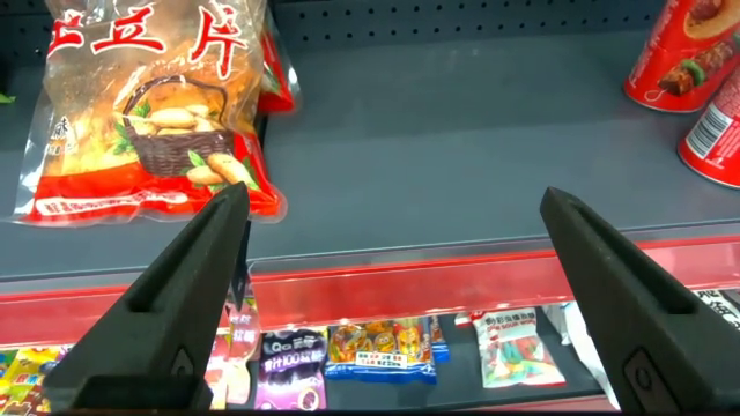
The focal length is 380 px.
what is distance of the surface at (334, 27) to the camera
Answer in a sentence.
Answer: The camera sees the surface at (334, 27) at a depth of 40.4 cm.
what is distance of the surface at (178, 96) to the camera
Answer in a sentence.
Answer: The camera sees the surface at (178, 96) at a depth of 23.4 cm.
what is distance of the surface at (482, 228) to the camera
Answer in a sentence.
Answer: The camera sees the surface at (482, 228) at a depth of 24.4 cm.
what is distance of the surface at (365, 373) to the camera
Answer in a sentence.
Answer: The camera sees the surface at (365, 373) at a depth of 52.3 cm.
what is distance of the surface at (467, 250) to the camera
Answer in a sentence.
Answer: The camera sees the surface at (467, 250) at a depth of 22.6 cm.
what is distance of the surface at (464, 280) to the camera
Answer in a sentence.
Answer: The camera sees the surface at (464, 280) at a depth of 23.3 cm.
